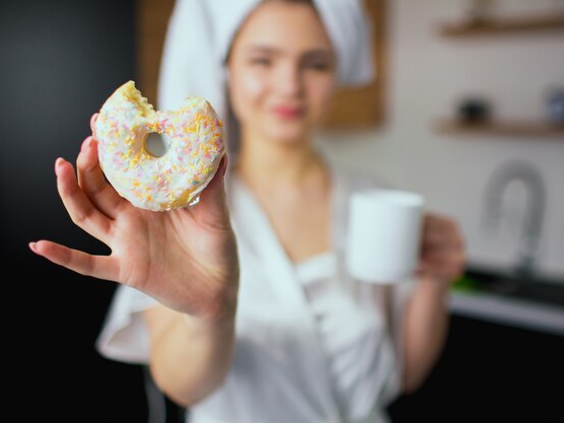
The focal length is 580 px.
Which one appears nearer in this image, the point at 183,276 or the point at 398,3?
the point at 183,276

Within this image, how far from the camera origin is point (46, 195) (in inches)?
96.3

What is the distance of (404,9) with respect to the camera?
2.63 metres

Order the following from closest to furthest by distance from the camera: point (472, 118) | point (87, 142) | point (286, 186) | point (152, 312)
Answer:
point (87, 142) → point (152, 312) → point (286, 186) → point (472, 118)

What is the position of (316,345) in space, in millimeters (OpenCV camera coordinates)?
(54, 208, 892)

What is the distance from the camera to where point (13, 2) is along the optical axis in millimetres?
2314

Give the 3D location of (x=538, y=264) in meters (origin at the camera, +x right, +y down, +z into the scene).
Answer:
(1.10, 0.23, 2.46)

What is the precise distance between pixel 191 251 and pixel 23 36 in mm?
2130

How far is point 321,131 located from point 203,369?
232 cm

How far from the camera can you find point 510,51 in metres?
2.41

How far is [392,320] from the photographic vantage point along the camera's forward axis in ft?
3.64

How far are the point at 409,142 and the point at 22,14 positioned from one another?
175 centimetres

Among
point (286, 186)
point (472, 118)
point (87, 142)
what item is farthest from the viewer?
point (472, 118)

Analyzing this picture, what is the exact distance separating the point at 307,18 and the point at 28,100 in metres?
1.83

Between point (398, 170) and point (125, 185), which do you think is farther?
point (398, 170)

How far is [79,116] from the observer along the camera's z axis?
8.05 ft

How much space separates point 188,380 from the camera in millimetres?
771

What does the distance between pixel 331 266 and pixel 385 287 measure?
0.17 m

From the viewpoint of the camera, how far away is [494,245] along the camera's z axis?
102 inches

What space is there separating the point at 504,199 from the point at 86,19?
6.42 ft

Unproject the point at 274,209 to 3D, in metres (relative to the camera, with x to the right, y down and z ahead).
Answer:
(-0.01, 0.00, 1.01)

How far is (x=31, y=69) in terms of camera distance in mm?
2360

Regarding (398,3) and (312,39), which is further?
(398,3)
